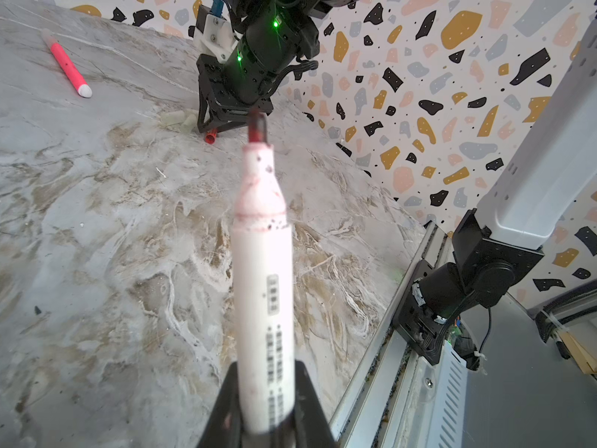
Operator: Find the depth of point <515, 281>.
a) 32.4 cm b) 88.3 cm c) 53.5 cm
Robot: a
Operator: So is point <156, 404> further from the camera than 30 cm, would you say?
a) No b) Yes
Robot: a
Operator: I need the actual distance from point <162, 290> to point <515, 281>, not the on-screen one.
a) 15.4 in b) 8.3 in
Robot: a
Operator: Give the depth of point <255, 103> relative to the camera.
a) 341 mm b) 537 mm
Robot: a
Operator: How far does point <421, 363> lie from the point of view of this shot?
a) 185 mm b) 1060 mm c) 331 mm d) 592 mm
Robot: c
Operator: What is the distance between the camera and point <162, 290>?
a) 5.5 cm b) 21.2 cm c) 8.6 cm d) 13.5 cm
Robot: b
